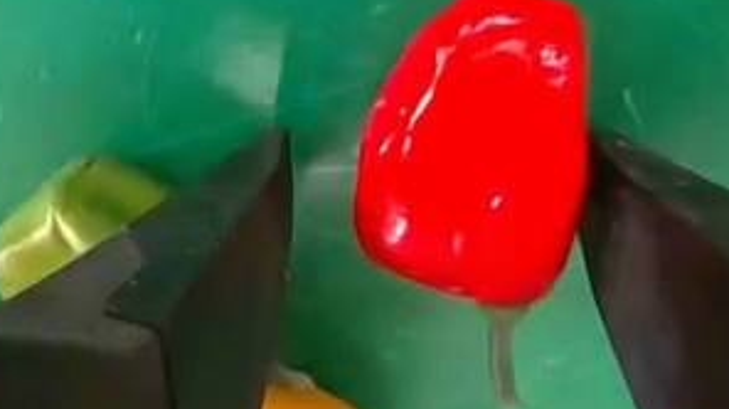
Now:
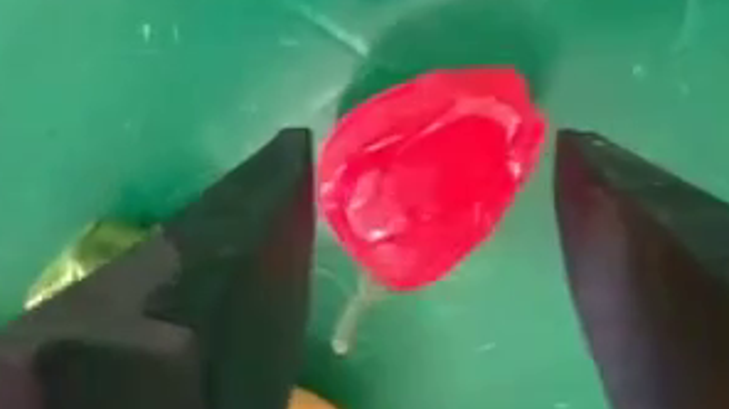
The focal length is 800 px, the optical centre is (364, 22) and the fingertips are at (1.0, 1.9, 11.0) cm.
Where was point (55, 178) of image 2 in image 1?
[34, 96]
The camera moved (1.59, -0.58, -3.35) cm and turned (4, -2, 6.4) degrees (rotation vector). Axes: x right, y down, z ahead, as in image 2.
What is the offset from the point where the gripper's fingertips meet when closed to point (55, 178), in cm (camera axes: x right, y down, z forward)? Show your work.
Same point in image 1: (34, 96)
Lens distortion: small
Without the rotation = (34, 96) rotated by (-4, 2, -6.4) degrees = (76, 186)
Parallax in x = 76 − 55 = 21 px
Pixels from centre = 76 − 364 = -288 px
Depth = (focal length × move right − pixels from centre × move ahead) / parallax = (800 × 1.59 − (-288) × (-3.35)) / 21 = (1272 − 964.8) / 21 = 307.2 / 21 = 14.6 cm
Right of the camera = (x − centre x) × depth / focal length = (55 − 364) × 14.6 / 800 = -5.6 cm
Down from the camera = (y − centre y) × depth / focal length = (178 − 22) × 14.6 / 800 = 2.8 cm
Offset = (right, down, depth) − fingertips = (-5.6, 2.8, 14.6) − (1.0, 1.9, 11.0) = (-6.6, 0.9, 3.6) cm
Is that point where the fingertips would close? no
